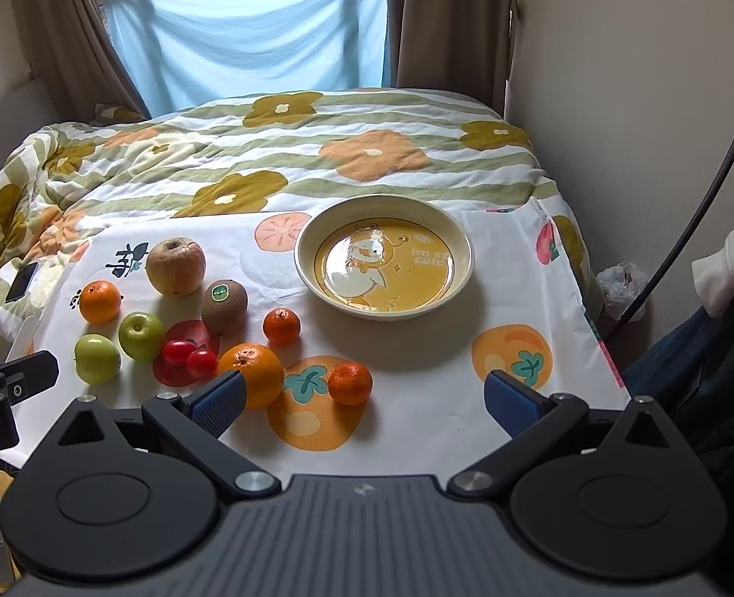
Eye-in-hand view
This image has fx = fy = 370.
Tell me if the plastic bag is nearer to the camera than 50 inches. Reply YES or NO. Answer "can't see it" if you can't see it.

YES

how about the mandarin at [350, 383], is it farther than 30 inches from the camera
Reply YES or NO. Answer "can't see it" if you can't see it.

NO

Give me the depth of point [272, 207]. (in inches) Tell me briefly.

The distance between the lens and point [272, 207] is 30.8 inches.

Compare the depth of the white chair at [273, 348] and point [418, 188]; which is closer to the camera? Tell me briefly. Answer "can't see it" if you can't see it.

can't see it

